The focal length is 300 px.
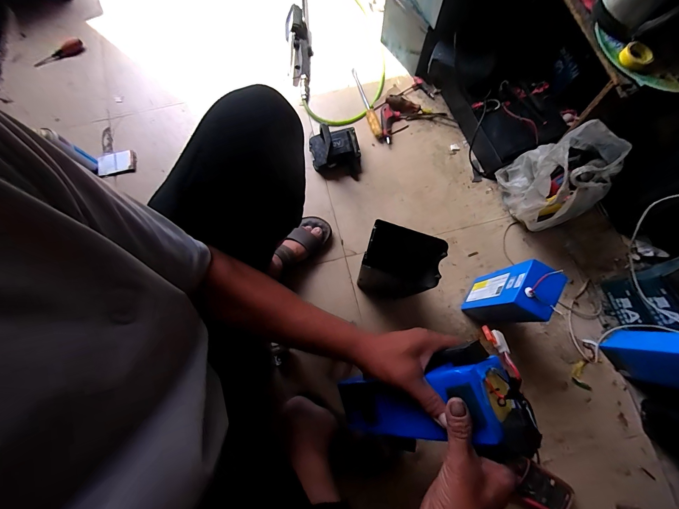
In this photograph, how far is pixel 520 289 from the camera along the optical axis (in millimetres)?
557

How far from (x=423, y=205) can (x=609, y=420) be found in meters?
0.701

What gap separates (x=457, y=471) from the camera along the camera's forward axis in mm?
302

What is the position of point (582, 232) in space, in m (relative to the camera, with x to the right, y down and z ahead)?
(0.683, -0.061, 0.852)

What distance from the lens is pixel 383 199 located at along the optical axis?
87.0 centimetres

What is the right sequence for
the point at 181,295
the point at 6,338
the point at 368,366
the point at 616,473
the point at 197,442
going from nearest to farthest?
the point at 6,338
the point at 197,442
the point at 181,295
the point at 368,366
the point at 616,473

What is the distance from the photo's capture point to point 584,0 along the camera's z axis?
0.689m

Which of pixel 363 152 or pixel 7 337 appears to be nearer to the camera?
pixel 7 337

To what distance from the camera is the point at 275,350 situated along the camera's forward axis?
690 mm

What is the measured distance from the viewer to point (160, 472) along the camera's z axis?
196 millimetres

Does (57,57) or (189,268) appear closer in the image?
(189,268)

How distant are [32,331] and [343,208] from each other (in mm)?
746

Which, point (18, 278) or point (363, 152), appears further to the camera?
point (363, 152)

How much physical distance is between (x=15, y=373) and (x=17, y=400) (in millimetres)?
14

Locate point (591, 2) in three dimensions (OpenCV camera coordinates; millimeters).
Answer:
(554, -552, 670)

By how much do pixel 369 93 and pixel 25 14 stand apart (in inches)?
45.04

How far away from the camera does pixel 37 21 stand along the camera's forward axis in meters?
1.008

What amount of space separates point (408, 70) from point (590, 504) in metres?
1.268

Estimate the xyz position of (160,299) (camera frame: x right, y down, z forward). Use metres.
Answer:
(-0.150, 0.038, 0.256)

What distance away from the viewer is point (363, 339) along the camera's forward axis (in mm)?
378

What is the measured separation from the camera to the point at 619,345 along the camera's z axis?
0.721m

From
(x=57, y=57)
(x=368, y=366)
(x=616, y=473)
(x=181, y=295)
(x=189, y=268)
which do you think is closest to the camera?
(x=181, y=295)
